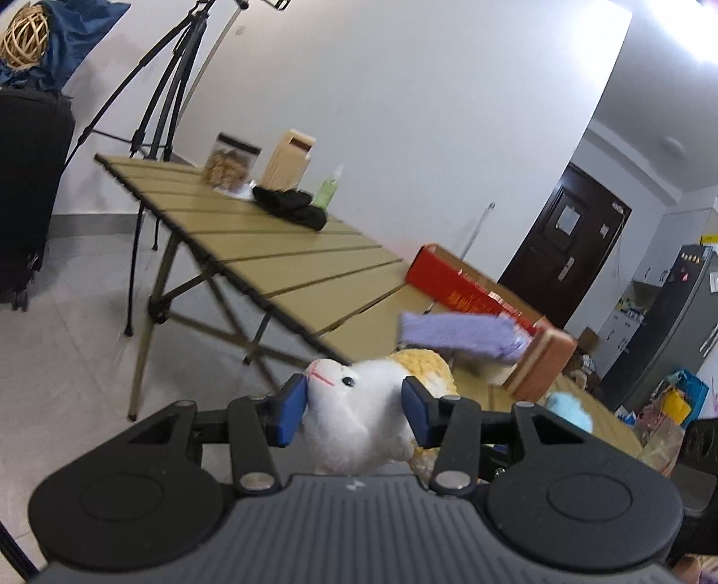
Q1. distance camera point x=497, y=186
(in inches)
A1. Estimated at 63.7 inches.

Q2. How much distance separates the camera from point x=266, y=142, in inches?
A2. The camera is 83.1 inches from point x=266, y=142.

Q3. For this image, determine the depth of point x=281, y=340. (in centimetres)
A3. It's 117.6 centimetres away.

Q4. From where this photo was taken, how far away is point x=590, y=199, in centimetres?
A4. It's roughly 317.6 centimetres from the lens.

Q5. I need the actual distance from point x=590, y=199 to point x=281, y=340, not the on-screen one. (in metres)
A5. ~3.952 metres

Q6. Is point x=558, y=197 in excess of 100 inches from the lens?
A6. yes

